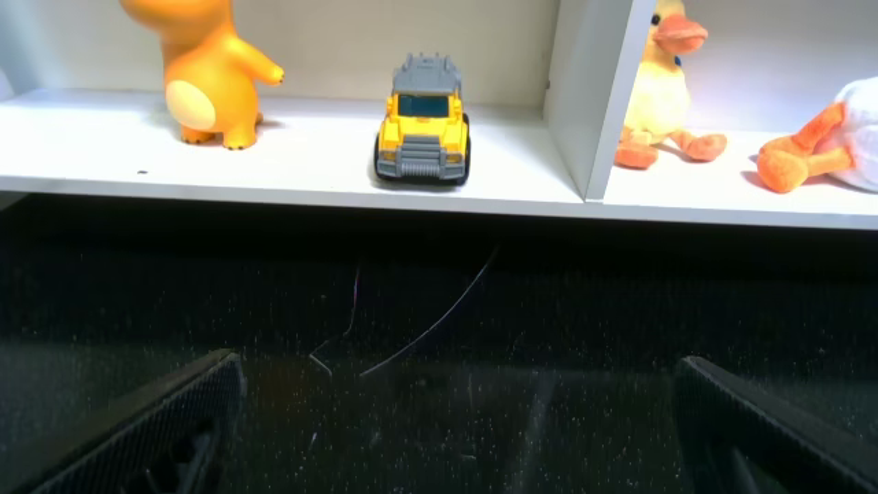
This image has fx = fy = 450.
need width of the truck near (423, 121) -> 2.1 in
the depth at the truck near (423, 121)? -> 10.8 in
